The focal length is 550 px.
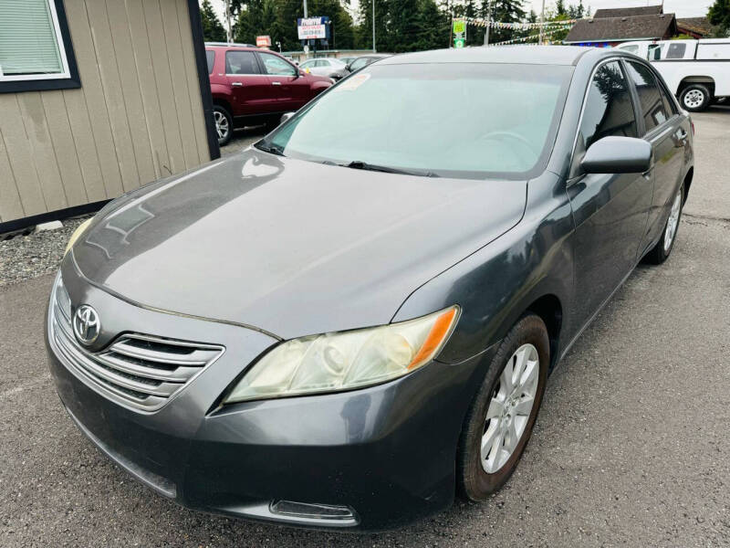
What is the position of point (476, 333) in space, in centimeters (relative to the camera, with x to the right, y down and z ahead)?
(33, 18, 163)

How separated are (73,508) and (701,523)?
7.47 ft

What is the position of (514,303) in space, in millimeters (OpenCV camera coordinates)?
(487, 97, 1780)

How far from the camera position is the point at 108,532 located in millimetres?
1906

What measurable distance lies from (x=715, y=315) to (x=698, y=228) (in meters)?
2.18

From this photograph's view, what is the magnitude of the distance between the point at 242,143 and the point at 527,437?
30.6 ft

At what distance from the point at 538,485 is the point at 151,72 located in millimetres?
5781

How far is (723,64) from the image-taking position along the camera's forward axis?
14.0 metres

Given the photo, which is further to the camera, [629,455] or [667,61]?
[667,61]

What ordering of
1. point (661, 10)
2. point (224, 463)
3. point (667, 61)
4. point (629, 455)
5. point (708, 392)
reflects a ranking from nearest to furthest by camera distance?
1. point (224, 463)
2. point (629, 455)
3. point (708, 392)
4. point (667, 61)
5. point (661, 10)

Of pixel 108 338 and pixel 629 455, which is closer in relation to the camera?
pixel 108 338

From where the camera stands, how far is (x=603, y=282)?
107 inches

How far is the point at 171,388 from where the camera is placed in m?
1.51

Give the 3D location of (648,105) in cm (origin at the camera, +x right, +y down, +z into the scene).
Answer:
(179, -106, 344)

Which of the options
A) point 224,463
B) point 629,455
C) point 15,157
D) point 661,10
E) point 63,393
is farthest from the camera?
point 661,10

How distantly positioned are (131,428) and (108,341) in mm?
275

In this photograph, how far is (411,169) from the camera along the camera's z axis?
2395 mm

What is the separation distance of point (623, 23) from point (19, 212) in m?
59.0

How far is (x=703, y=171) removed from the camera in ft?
26.5

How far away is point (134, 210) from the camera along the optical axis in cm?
232

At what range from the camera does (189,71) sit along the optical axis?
638cm

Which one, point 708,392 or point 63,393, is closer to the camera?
point 63,393

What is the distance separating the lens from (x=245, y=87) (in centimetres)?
1011
